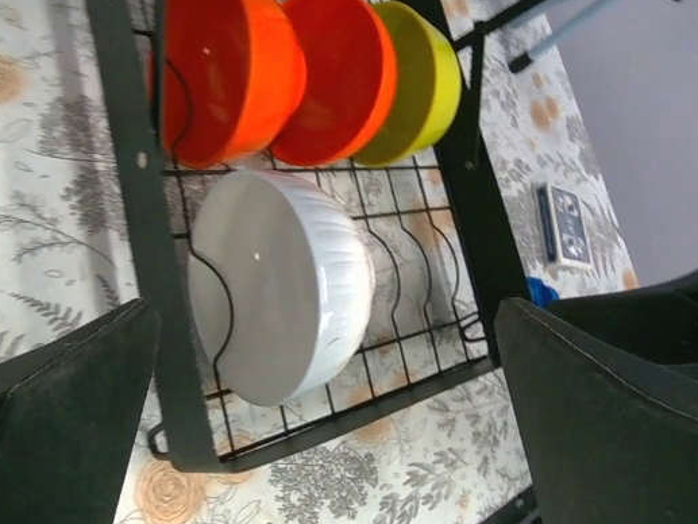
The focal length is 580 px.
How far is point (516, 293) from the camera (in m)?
0.452
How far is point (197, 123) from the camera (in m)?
0.322
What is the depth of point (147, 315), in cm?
13.8
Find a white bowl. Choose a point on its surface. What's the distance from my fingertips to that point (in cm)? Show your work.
Where the fingertips would meet: pixel (330, 303), depth ≈ 14.9 cm
White bowl: pixel (274, 231), depth ≈ 27.1 cm
Ahead = object depth - fingertip depth = 27.1 - 14.9 = 12.2 cm
Right of the fingertips ≈ -2.8 cm
Down from the fingertips ≈ -1.8 cm
Straight-line distance = √(ahead² + right² + down²) = √(12.2² + (-2.8)² + (-1.8)²) = 12.6 cm
